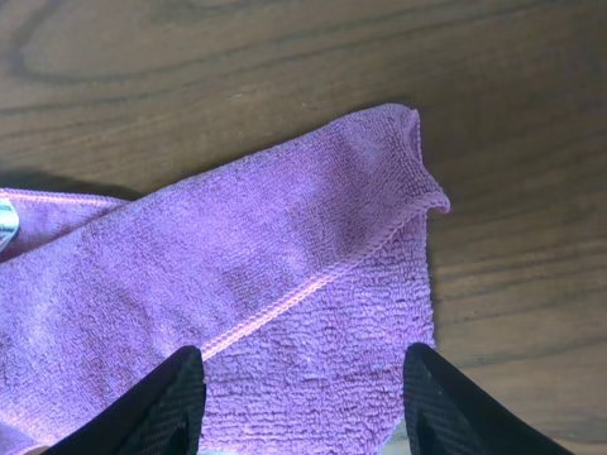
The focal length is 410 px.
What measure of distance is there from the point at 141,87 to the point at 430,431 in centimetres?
20.9

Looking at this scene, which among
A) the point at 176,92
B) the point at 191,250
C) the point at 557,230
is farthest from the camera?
the point at 176,92

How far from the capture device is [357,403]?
0.567 ft

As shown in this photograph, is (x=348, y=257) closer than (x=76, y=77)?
Yes

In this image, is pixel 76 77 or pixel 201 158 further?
pixel 76 77

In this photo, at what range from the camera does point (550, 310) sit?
160 mm

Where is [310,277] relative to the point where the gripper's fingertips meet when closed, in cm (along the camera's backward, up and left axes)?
(-7.9, 1.3, -0.4)

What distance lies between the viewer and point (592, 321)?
157 mm

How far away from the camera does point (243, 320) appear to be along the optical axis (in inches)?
7.03

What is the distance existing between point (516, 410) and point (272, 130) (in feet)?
0.513

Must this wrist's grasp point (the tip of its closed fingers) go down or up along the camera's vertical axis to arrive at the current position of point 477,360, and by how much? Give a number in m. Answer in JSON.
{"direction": "down", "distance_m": 0.019}

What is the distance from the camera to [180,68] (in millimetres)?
209

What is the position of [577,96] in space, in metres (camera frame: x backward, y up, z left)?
(-0.166, 0.053, -0.111)

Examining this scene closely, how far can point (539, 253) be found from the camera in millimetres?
163

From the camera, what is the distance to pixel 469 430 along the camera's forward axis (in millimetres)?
61

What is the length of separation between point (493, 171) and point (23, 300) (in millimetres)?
218

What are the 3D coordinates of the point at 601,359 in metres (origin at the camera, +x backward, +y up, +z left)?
(-0.155, -0.050, -0.113)

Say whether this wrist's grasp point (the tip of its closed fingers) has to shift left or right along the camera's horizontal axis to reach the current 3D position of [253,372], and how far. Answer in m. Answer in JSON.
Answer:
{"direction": "left", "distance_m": 0.021}

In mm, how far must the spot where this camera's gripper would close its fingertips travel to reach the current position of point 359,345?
85

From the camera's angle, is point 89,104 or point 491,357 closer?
point 491,357

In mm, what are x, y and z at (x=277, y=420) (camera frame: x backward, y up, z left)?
(-180, -85, 11)

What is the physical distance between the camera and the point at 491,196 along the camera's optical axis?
0.169m

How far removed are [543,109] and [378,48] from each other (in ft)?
0.244

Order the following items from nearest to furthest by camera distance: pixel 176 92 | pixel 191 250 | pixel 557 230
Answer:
pixel 557 230 < pixel 191 250 < pixel 176 92

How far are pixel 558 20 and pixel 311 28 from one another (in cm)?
10.5

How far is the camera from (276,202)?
0.183 meters

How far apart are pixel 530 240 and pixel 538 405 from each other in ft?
0.209
